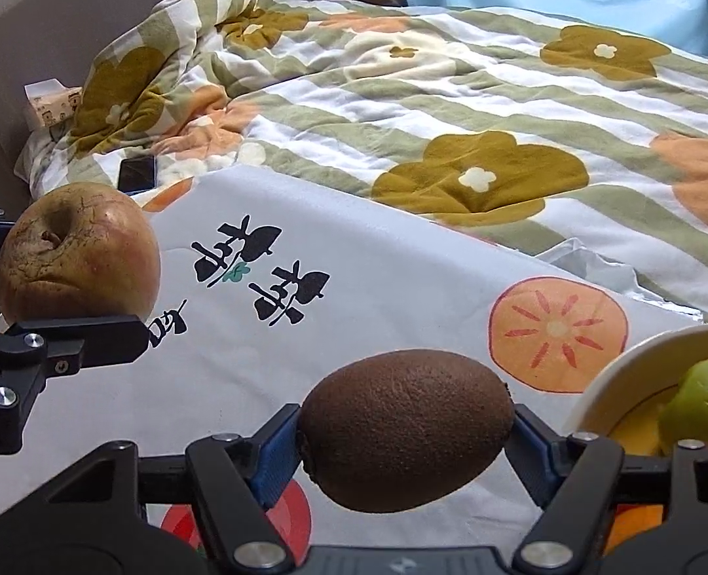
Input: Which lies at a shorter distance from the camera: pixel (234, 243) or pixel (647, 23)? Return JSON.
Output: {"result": "pixel (234, 243)"}
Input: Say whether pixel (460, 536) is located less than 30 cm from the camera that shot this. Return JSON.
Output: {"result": true}
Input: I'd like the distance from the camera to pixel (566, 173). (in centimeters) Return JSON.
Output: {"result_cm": 63.9}
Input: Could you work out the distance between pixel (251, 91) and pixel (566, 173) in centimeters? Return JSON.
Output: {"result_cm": 73.6}
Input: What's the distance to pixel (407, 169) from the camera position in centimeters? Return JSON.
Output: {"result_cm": 73.9}
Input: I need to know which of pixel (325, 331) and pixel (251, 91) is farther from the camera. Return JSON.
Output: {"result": "pixel (251, 91)"}
